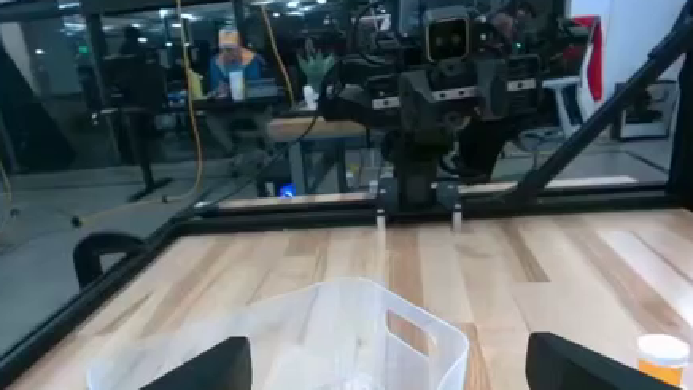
With 39cm more along my pointing direction, would I still be short of the pale round cap at (x=663, y=349)?
Answer:
No.
Could you tell me how far to the left or right the pale round cap at (x=663, y=349) is from the fingers? A rough figure will do.
Answer:
Right: 18cm.
